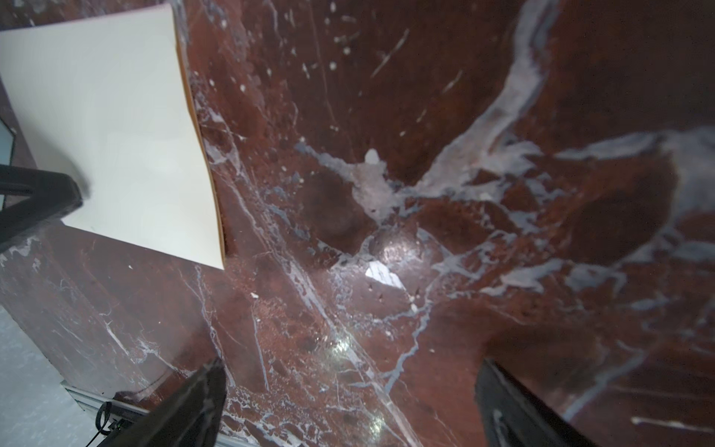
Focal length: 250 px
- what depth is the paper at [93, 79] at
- I'd say 12.2 cm.
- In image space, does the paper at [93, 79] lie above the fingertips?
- Yes.
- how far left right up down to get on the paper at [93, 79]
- 12.6 cm left and 9.2 cm up in the end effector's frame.
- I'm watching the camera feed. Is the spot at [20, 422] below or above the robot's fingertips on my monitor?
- The spot at [20, 422] appears below the robot's fingertips in the picture.
